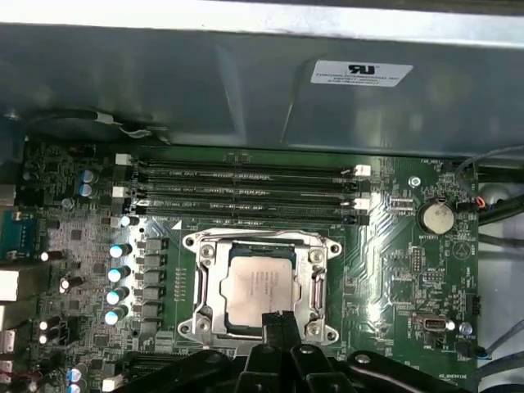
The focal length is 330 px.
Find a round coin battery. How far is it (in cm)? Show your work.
Pixel: (435, 216)
Edges: (418, 218), (454, 218)
Apparent span = 454 - 418 = 36 px
Real span ≈ 2.3 cm
Distance from the camera = focal length * real span / apparent span = 330 * 2.3 / 36 = 21.1 cm
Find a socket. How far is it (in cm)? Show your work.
Pixel: (204, 282)
Edges: (195, 287), (326, 293)
Apparent span = sqrt((326 - 195)^2 + (293 - 287)^2) = 131 px
Real span ≈ 8.3 cm
Distance from the camera = focal length * real span / apparent span = 330 * 8.3 / 131 = 20.9 cm
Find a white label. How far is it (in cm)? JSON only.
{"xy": [361, 72], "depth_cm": 10.5}
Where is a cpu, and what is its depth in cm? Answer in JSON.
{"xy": [258, 282], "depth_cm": 20.2}
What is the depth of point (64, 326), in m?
0.199
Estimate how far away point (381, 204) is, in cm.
21.4
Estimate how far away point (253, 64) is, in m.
0.104
